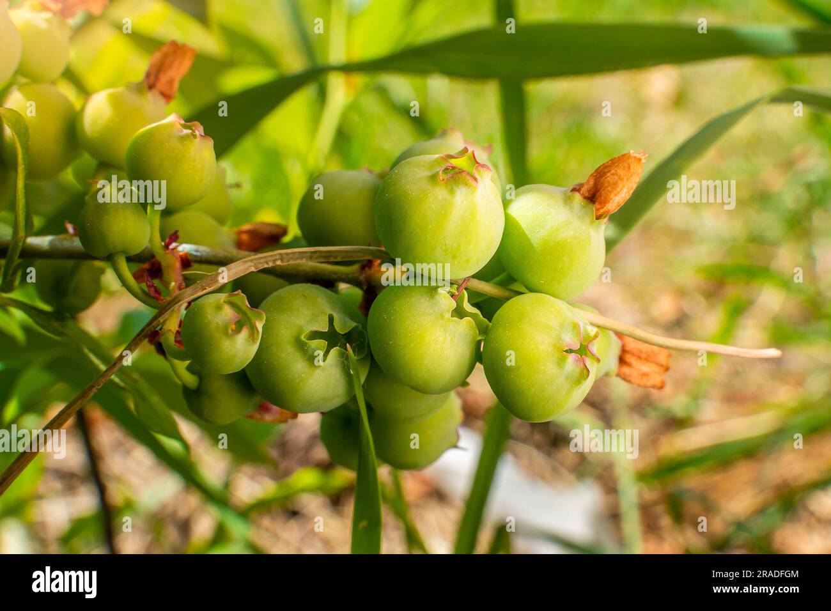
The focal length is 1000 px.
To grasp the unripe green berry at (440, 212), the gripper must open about 1.1 cm.
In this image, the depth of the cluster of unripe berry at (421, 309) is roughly 8.6 cm.
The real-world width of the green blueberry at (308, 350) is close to 1.1 cm.
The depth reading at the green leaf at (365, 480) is 9.4 cm.
